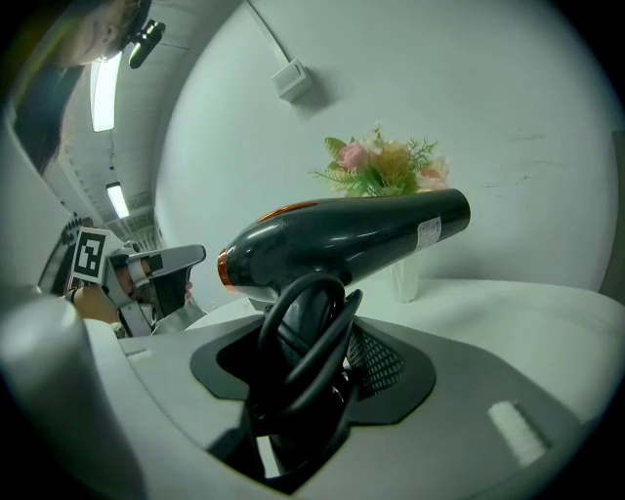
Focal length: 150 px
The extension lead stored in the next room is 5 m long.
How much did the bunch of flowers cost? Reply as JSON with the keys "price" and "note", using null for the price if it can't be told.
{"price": null, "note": "The photo doesn't show what the flowers cost."}
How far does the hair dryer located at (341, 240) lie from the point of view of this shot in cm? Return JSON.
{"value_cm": 10}
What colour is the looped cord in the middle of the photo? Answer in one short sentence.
The cord is black.
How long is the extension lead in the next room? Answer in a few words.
5 m long.
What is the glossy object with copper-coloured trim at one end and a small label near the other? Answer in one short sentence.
It is a hair dryer.
